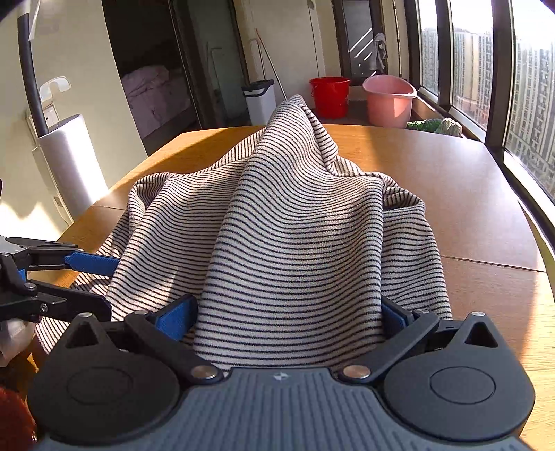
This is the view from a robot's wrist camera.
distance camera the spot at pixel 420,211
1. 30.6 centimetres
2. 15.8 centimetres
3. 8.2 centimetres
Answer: 2. 15.8 centimetres
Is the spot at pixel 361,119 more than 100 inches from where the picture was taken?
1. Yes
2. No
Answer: 2. No
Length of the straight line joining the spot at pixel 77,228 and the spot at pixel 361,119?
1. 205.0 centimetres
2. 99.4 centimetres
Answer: 1. 205.0 centimetres
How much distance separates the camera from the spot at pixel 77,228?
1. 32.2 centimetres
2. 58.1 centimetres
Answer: 1. 32.2 centimetres
